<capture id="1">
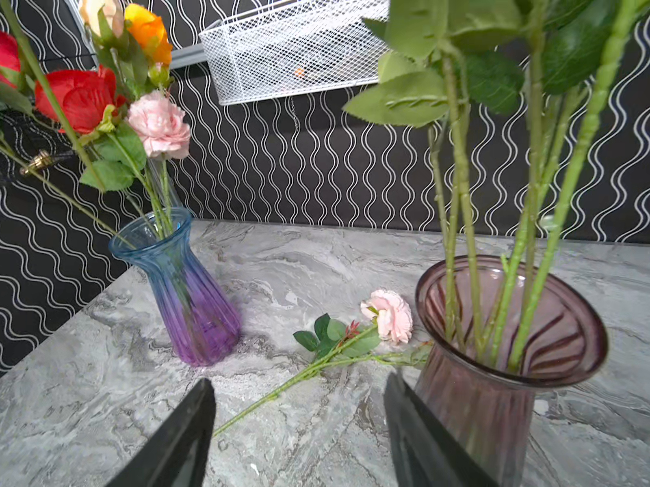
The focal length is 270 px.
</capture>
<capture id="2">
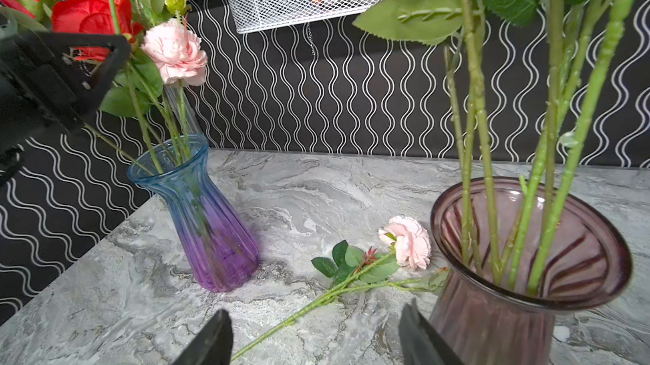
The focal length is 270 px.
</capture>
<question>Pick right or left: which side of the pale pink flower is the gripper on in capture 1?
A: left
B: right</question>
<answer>B: right</answer>
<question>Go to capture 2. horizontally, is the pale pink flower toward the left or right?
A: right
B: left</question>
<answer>B: left</answer>
